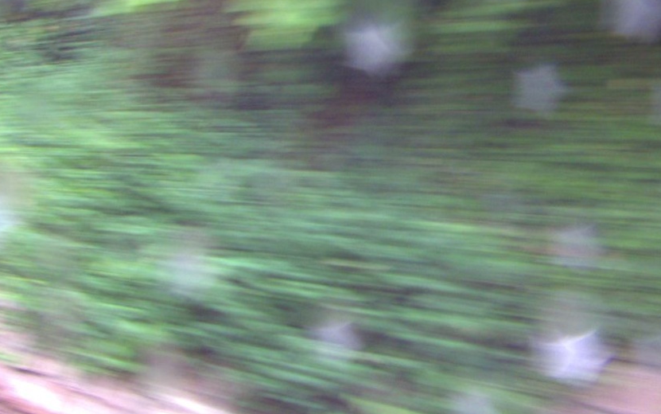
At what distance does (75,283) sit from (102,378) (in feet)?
1.85

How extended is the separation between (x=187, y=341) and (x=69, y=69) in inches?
132

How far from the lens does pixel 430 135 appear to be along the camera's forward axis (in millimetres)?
4403

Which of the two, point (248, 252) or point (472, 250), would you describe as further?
point (248, 252)

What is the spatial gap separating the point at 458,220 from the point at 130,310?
190 centimetres

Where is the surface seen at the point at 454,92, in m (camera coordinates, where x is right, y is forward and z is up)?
(0.67, 4.27, 0.58)

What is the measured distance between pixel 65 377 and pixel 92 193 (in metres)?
1.08

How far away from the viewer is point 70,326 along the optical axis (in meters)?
4.78

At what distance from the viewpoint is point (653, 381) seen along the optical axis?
3503 mm

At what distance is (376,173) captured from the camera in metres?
4.51

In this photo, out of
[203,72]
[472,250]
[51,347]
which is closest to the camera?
[472,250]

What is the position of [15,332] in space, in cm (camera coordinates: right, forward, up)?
(-199, 503, -77)

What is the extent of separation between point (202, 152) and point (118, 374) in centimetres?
135

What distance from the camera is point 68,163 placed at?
5014mm

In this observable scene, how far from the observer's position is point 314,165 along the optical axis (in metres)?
4.55

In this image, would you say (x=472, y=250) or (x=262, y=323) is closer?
(x=472, y=250)

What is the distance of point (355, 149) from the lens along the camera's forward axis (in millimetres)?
4488

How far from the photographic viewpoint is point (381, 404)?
3970mm

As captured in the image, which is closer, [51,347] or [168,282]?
[168,282]

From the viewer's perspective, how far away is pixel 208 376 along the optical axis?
429 centimetres

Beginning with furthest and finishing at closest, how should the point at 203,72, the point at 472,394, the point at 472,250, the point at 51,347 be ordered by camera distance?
the point at 203,72
the point at 51,347
the point at 472,394
the point at 472,250

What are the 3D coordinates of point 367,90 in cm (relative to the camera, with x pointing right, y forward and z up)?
(22, 465, 64)

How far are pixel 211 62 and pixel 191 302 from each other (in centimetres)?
191
